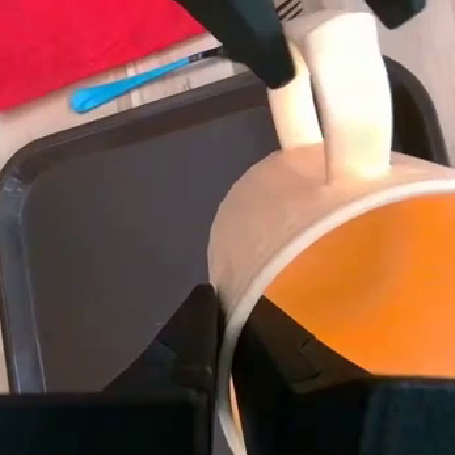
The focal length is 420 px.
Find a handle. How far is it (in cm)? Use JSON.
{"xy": [93, 96], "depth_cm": 36.7}
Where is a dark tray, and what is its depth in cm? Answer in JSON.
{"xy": [110, 189], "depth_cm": 35.8}
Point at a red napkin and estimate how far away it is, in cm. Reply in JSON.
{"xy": [55, 36], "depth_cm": 37.9}
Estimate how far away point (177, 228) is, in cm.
33.7
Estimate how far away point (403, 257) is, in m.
0.13
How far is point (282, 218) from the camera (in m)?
0.09
